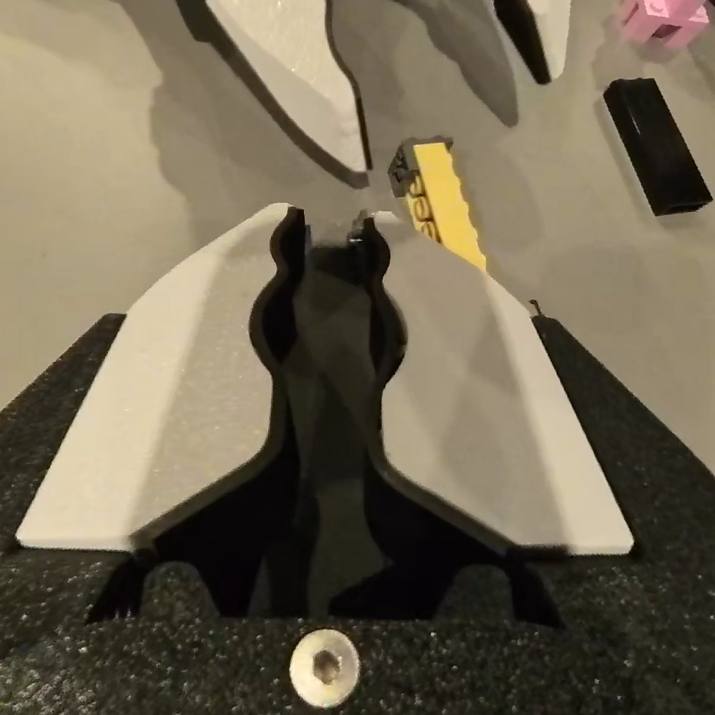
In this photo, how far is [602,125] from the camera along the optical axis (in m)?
0.196

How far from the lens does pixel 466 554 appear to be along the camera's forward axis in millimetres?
71

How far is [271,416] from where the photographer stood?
7.9 centimetres

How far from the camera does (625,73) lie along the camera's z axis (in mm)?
204

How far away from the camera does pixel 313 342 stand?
0.159 m

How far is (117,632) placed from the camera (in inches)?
2.18

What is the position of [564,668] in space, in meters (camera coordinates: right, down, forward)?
(0.017, 0.025, 0.055)

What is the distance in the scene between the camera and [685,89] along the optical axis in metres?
0.208

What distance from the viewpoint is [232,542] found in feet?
0.244

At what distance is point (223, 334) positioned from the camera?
90 millimetres

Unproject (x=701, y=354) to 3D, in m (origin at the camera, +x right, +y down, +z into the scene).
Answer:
(0.101, -0.004, 0.182)
